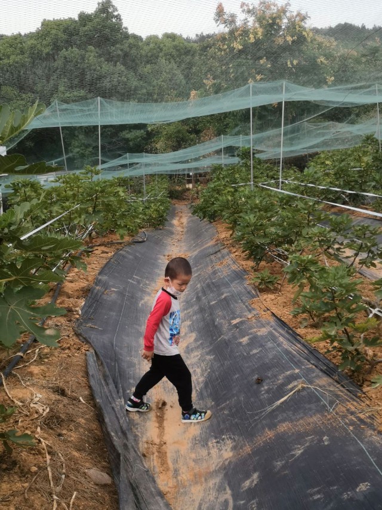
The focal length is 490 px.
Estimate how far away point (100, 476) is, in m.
2.580
